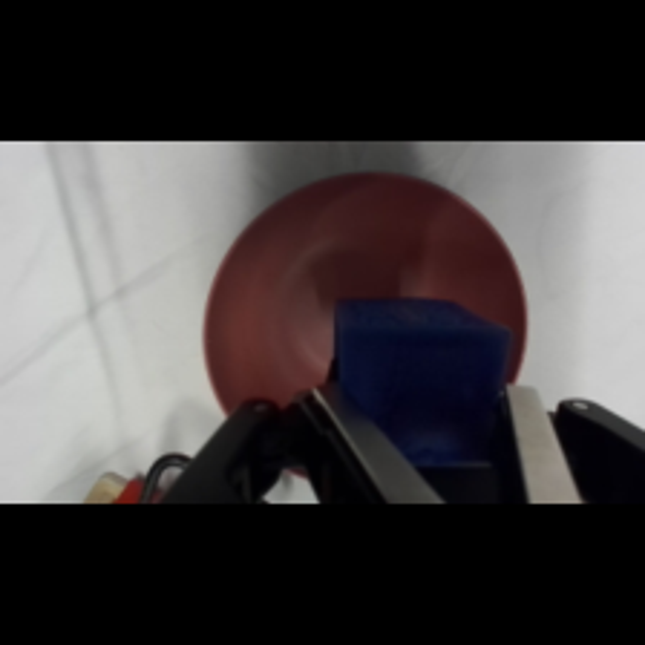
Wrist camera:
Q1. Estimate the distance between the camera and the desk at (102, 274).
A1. About 23.1 cm

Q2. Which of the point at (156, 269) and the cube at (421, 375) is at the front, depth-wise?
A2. The cube at (421, 375)

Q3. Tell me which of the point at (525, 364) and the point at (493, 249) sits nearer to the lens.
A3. The point at (493, 249)

